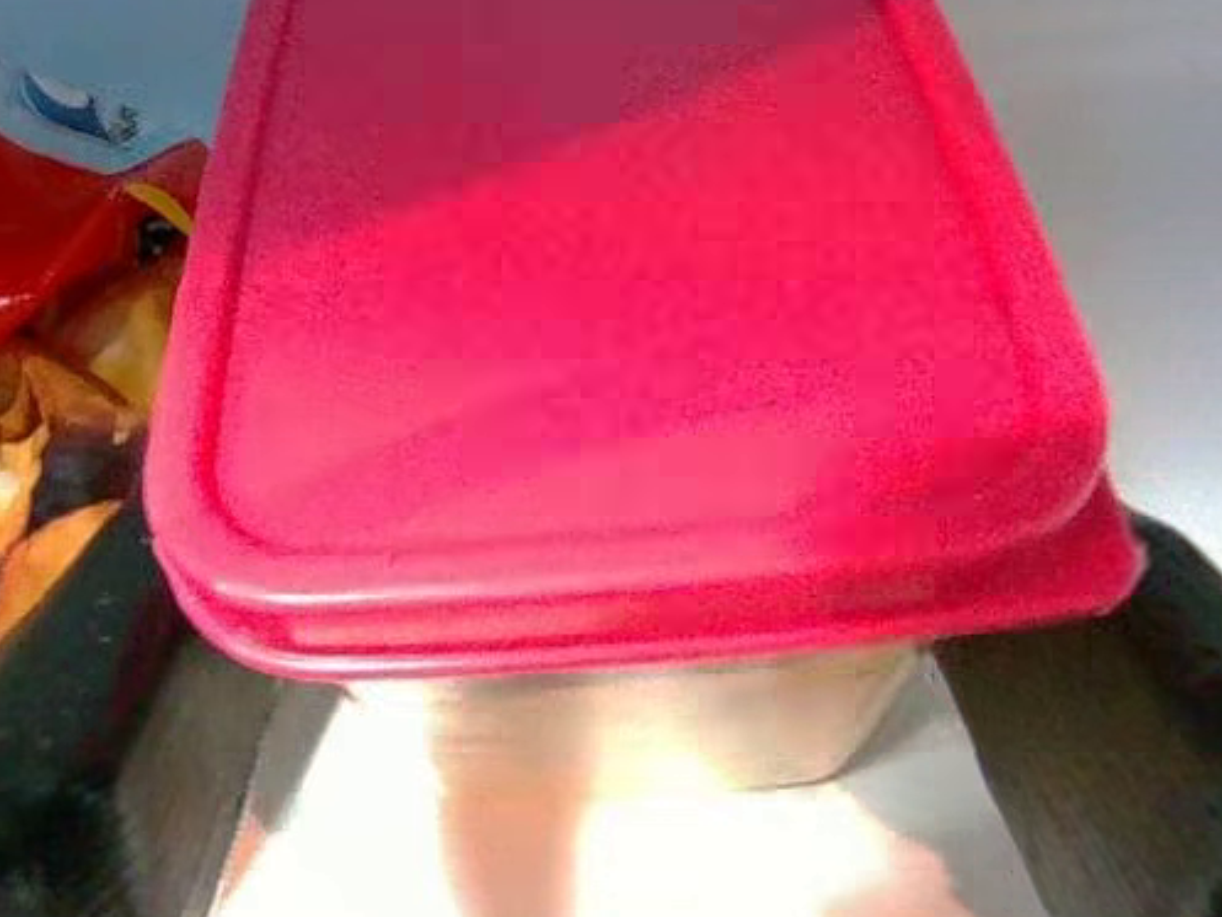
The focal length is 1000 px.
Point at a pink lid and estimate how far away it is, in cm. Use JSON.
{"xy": [625, 323], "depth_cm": 6.6}
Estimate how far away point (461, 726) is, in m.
0.09
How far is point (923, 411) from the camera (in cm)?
6.1
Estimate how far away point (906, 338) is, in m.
0.06
